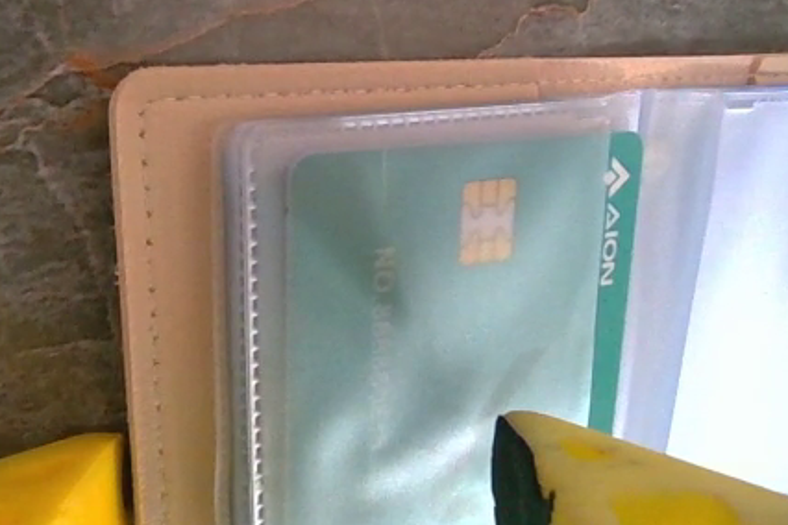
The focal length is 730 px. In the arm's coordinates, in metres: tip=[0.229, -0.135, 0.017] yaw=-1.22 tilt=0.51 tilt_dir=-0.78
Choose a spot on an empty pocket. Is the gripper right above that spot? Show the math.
Empty pocket: pixel (768, 293)
Where the gripper would land: (324, 452)
Offset right in the image: about 0.091 m
Offset up in the image: about 0.004 m
Image right, in the arm's axes = (cos(yaw), sin(yaw)) = (cos(-1.22), sin(-1.22)) = (0.344, -0.939)
Image up, in the arm's axes = (-sin(yaw), cos(yaw)) = (0.939, 0.344)
Move = offset right * image right + offset up * image up = 0.091 * (0.344, -0.939) + 0.004 * (0.939, 0.344) = (0.035, -0.084) m
Target = tip + move = (0.229, -0.135) + (0.035, -0.084) = (0.264, -0.219) m
Length of the move = sqrt(0.035^2 + (-0.084)^2) = 0.091 m
Lined up (within 0.02 m)? 0.091 >= 0.02, so no
